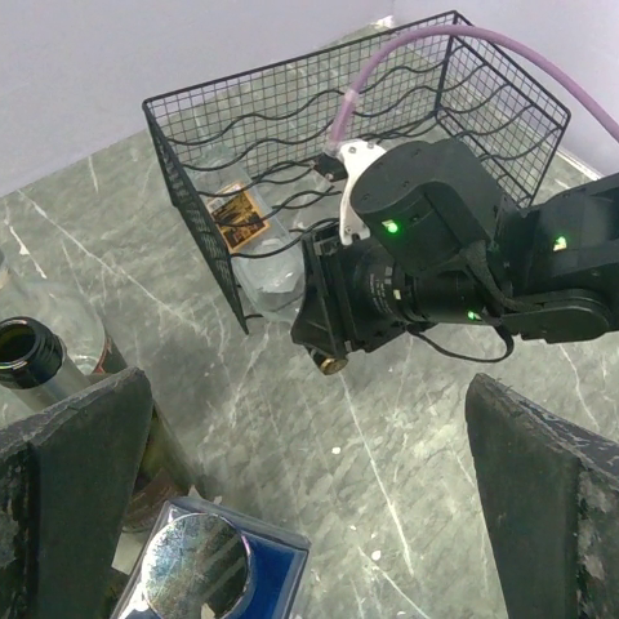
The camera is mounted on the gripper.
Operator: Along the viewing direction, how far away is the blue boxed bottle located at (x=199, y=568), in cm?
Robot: 17.1 cm
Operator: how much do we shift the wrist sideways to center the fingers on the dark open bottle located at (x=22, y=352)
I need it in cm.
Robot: left: 12.5 cm
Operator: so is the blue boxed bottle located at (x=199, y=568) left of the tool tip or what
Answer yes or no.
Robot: yes
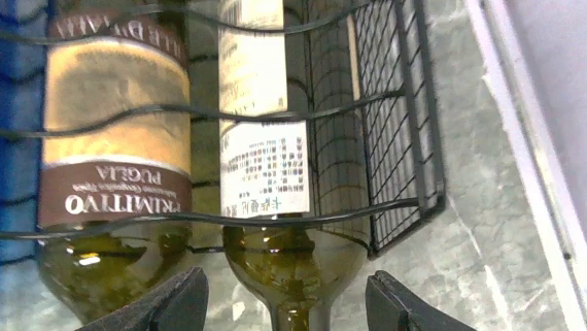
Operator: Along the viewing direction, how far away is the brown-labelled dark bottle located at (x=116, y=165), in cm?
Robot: 19.8 cm
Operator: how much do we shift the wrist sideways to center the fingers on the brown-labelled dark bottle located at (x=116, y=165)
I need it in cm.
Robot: left: 7.8 cm
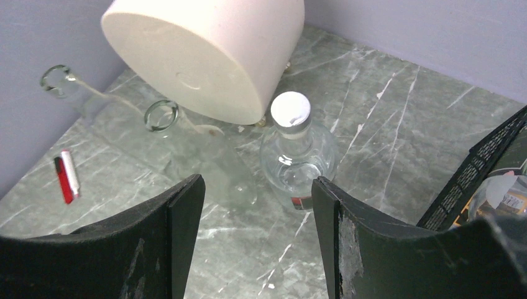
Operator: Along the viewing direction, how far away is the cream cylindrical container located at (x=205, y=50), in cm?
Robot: 29.1 cm
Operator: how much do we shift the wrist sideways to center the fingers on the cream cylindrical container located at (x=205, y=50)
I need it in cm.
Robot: left: 6.3 cm
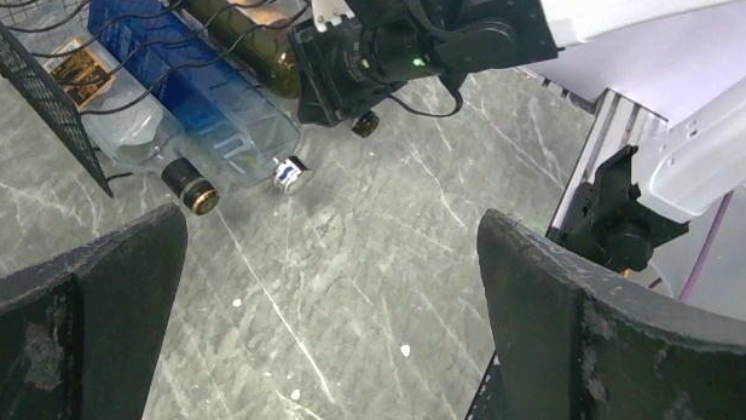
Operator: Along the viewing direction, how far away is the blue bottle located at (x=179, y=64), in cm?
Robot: 51.6 cm
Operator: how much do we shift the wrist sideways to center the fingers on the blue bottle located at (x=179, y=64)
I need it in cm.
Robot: left: 16.7 cm
